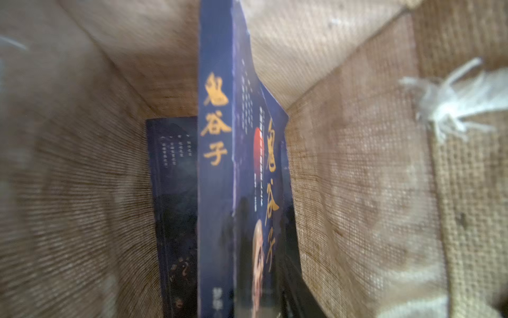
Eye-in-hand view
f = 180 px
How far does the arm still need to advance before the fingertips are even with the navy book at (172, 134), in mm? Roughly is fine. 99
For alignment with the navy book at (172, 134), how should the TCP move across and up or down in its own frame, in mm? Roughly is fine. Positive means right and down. -73, -35
